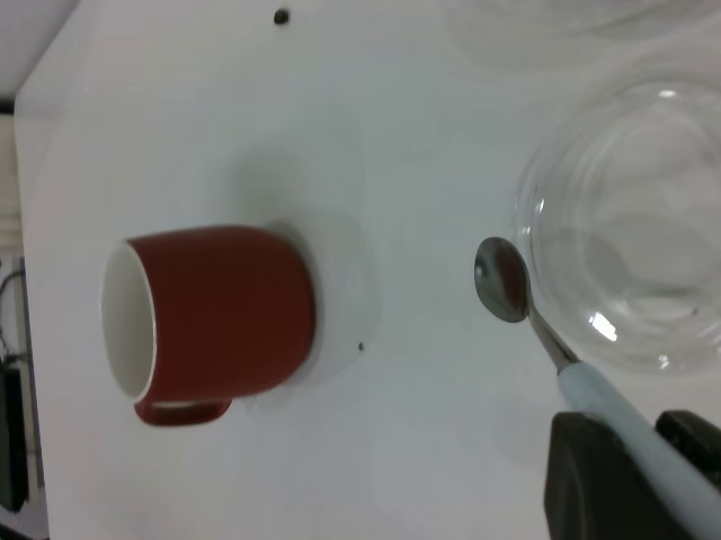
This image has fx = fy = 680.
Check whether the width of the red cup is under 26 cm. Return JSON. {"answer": true}
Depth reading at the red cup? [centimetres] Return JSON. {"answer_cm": 31.5}
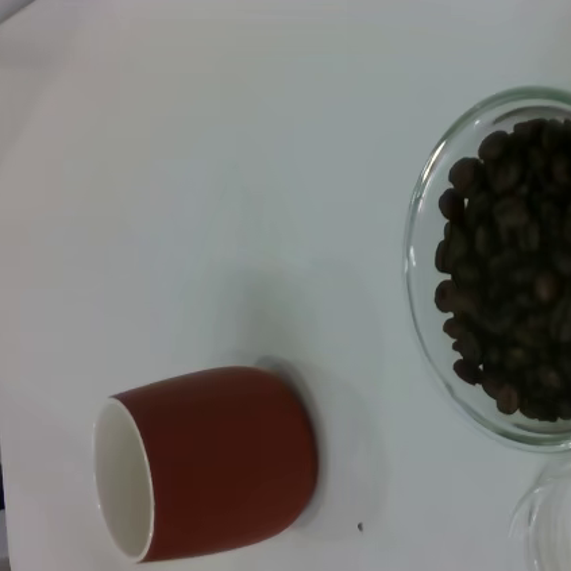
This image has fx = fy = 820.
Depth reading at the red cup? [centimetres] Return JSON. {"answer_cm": 37.1}
